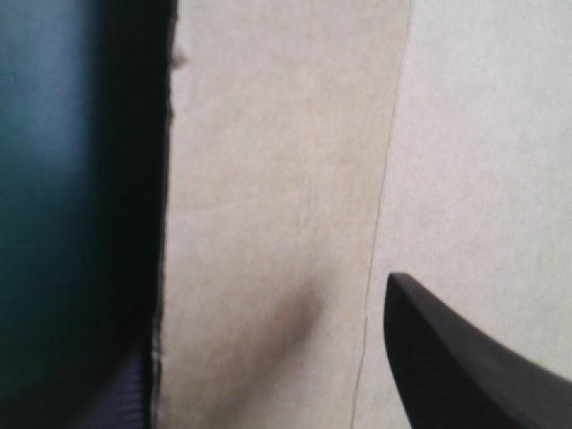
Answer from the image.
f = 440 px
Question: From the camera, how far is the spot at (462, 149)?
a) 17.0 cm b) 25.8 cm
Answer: a

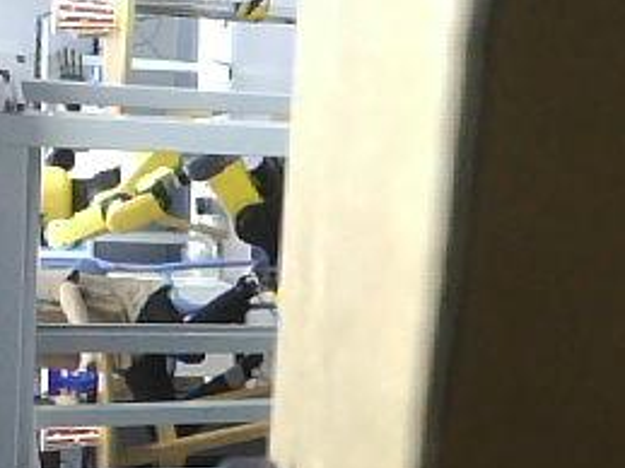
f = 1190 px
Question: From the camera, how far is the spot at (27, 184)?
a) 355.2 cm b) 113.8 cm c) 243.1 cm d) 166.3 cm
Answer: d

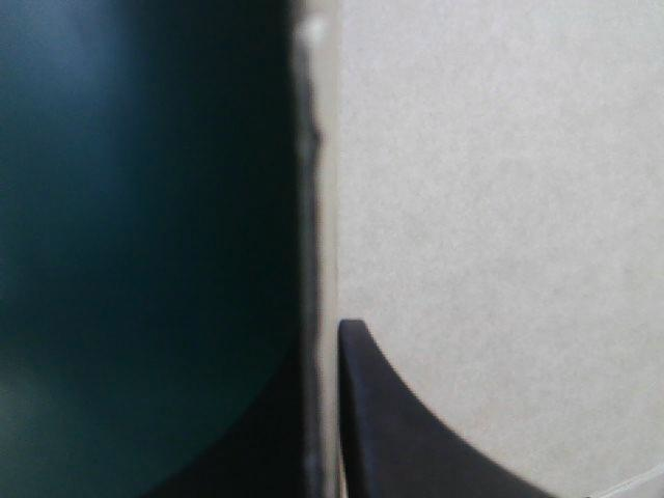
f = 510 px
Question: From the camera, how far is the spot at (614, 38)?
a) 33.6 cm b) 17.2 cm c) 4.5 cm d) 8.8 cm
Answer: b

